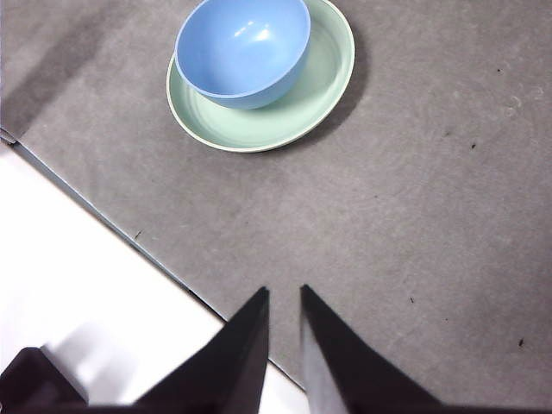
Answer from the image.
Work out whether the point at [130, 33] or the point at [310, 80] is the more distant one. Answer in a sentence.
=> That would be the point at [130, 33].
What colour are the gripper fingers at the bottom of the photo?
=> The gripper fingers are black.
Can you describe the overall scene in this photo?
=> Some tableware rests on a worn grey-brown surface, seen from above. A bright white area with a dark object fills the lower left, and the dark gripper fingers reach in from the bottom edge.
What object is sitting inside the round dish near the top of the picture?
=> A bowl.
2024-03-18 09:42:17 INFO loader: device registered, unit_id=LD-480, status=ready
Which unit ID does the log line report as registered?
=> The registered unit ID is LD-480.
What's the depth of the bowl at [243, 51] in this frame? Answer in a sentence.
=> The camera is 42.2 centimeters from the bowl at [243, 51].
